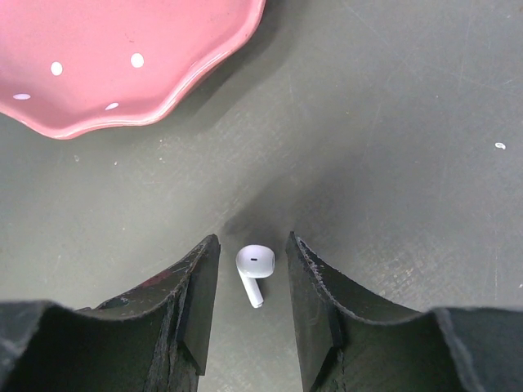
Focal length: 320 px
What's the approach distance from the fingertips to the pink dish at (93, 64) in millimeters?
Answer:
66
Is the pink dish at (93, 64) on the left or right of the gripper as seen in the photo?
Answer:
left
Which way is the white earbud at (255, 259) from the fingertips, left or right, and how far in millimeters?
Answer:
1 right
